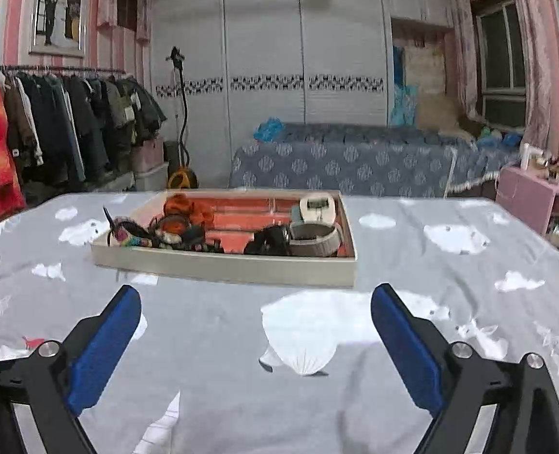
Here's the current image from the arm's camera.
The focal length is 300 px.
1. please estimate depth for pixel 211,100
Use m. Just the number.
3.336
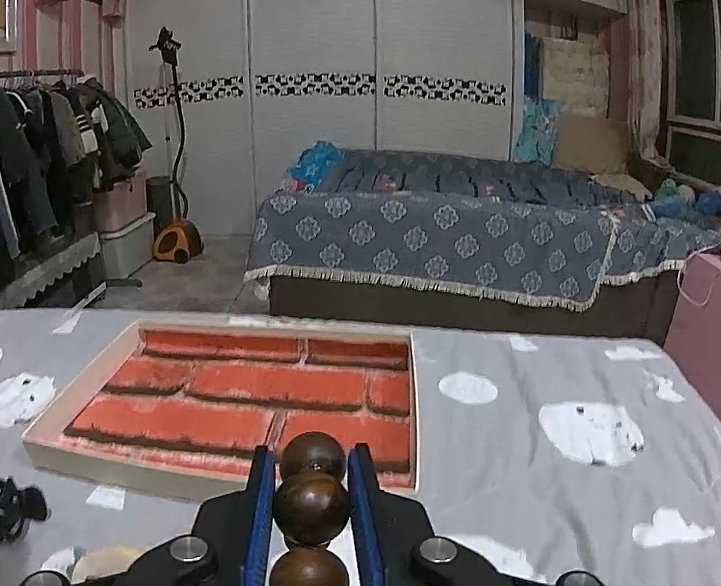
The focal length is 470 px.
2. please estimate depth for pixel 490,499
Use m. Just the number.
0.328
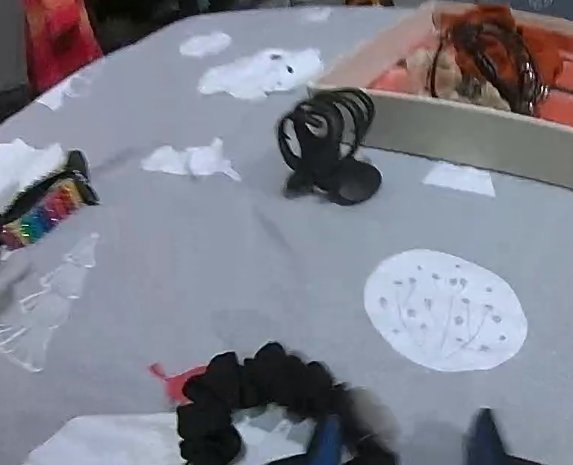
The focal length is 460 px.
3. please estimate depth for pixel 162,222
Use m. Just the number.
0.228
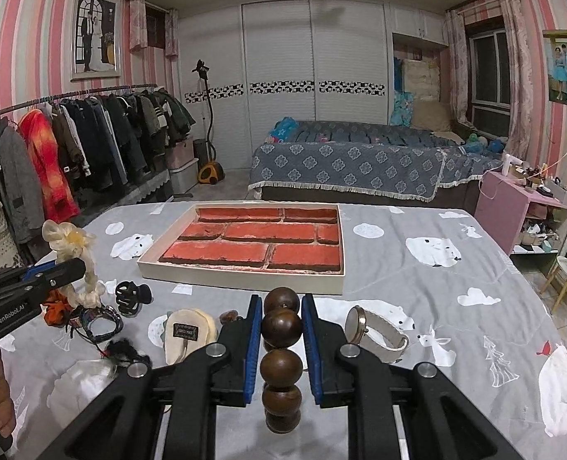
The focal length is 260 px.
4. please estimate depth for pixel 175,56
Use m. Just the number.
2.794
